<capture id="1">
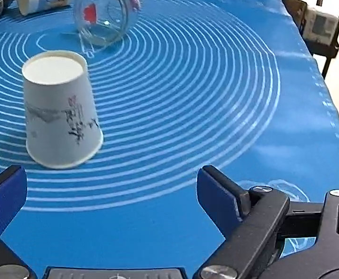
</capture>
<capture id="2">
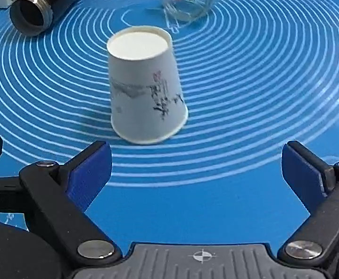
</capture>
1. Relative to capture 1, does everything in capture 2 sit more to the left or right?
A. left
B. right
B.
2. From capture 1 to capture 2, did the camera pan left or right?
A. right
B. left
B.
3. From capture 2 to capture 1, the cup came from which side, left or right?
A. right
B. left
A.
